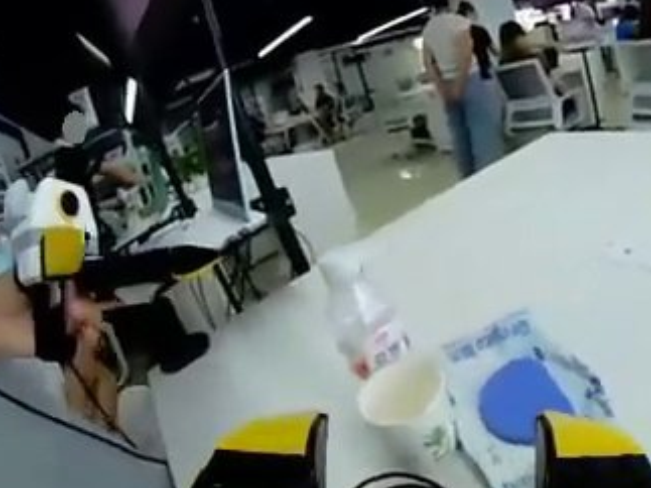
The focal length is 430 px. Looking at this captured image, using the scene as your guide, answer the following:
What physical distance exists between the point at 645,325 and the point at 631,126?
105.09 inches

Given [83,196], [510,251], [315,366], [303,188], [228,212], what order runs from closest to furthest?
[83,196] < [315,366] < [510,251] < [228,212] < [303,188]

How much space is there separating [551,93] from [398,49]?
315.4 centimetres

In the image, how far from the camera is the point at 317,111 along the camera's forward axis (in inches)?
219.46

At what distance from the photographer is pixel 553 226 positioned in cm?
59.7

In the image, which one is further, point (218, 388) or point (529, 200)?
point (529, 200)

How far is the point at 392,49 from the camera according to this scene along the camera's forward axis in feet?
16.888

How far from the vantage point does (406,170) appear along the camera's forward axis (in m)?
4.287

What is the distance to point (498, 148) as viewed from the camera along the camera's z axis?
282.1 cm

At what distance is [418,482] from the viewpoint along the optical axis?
0.307 metres

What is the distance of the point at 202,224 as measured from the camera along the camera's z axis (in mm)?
857

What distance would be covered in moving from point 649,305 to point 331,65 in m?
5.741

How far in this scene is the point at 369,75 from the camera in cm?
534.9

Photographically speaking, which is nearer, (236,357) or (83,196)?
(83,196)

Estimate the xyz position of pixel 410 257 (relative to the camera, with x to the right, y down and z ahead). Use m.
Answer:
(0.142, 0.022, 0.707)

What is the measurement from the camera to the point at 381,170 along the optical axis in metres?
4.627

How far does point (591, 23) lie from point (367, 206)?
8.310 ft

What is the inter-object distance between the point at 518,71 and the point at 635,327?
271.7 cm

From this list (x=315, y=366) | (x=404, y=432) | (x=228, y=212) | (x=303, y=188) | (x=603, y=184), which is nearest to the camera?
(x=404, y=432)

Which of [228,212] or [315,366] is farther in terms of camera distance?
[228,212]

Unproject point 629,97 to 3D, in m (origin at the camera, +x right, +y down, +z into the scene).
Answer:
(1.944, -0.979, 2.138)

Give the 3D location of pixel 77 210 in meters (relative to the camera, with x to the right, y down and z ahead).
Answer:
(-0.219, -0.026, 0.325)

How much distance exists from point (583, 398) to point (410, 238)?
50.2 cm
